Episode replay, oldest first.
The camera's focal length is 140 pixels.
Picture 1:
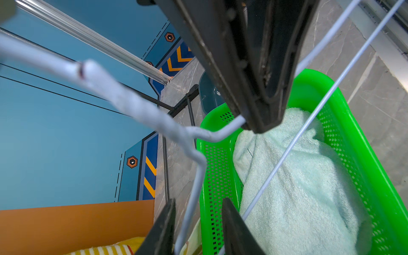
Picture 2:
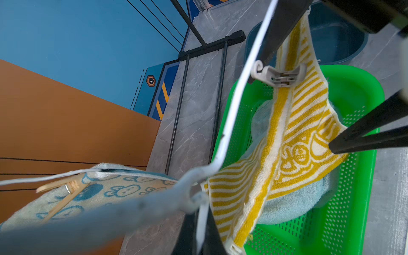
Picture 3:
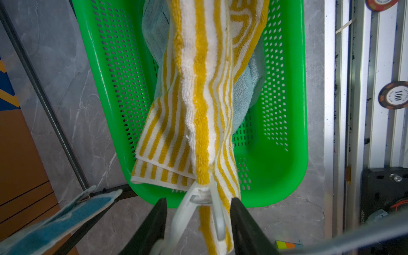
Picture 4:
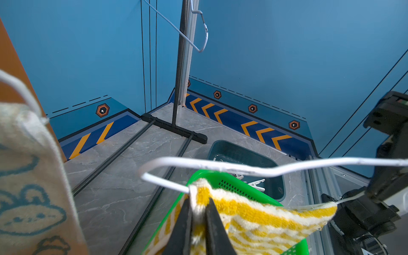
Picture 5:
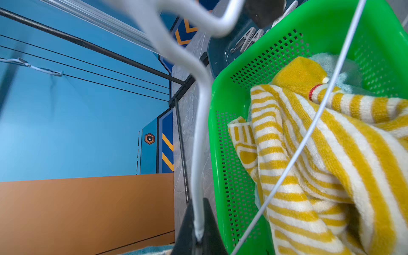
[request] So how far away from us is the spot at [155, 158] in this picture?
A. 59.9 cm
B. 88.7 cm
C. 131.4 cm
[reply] A.
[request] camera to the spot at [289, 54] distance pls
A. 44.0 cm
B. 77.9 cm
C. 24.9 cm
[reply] C.
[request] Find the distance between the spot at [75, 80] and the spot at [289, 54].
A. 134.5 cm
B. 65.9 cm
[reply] B.
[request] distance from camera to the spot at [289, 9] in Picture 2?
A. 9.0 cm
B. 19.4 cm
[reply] A.
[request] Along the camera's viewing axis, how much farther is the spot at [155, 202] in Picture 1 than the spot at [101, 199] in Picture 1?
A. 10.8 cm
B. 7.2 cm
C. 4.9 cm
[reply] A.
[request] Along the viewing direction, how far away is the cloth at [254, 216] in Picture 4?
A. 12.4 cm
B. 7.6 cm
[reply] A.
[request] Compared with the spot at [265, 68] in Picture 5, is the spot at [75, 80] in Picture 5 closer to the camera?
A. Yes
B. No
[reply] B.
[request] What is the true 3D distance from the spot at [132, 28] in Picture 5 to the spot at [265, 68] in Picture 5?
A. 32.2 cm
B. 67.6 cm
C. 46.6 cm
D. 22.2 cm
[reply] B.
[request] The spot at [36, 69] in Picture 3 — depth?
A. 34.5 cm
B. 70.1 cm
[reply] A.
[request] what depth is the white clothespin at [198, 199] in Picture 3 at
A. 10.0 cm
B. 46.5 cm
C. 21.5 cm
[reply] A.
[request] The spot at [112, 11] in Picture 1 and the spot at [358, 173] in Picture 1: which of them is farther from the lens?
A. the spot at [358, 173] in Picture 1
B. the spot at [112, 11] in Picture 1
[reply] B.
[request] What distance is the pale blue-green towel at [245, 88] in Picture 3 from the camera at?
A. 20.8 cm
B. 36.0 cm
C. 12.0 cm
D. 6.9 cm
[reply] A.
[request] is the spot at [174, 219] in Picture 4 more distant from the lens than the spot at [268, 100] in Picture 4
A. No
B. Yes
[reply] A.
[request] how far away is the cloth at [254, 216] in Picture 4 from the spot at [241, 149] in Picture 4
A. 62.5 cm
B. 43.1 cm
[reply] B.
